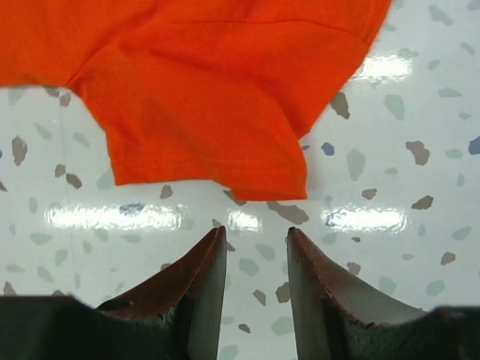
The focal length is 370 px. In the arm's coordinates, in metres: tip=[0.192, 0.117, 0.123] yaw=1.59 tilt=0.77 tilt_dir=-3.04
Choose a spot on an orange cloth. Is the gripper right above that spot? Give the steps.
Orange cloth: pixel (204, 65)
Where the gripper would land: (269, 202)
Gap right in the image ~ -0.043 m
Gap up in the image ~ 0.093 m
Image right, in the arm's axes = (cos(yaw), sin(yaw)) = (cos(1.59), sin(1.59)) = (-0.019, 1.000)
Image up, in the arm's axes = (-sin(yaw), cos(yaw)) = (-1.000, -0.019)
Move = gap right * image right + gap up * image up = -0.043 * (-0.019, 1.000) + 0.093 * (-1.000, -0.019) = (-0.092, -0.045) m
Target = tip + move = (0.192, 0.117) + (-0.092, -0.045) = (0.100, 0.072) m
Length of the move = sqrt((-0.092)**2 + (-0.045)**2) = 0.102 m
Lined up (within 0.02 m)? 0.102 >= 0.02, so no
